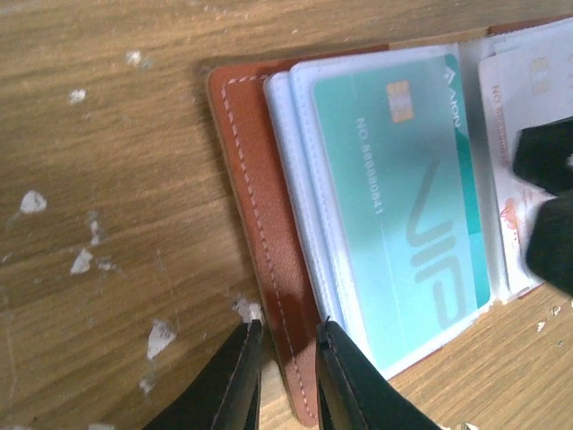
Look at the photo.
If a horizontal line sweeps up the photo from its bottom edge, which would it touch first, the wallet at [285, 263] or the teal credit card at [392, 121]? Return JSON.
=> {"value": "the wallet"}
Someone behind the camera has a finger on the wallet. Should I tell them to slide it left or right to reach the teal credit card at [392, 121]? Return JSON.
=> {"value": "right"}
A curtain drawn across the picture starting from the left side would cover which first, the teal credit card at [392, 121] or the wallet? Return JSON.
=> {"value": "the wallet"}
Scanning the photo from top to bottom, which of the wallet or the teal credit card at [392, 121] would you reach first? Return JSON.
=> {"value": "the teal credit card"}
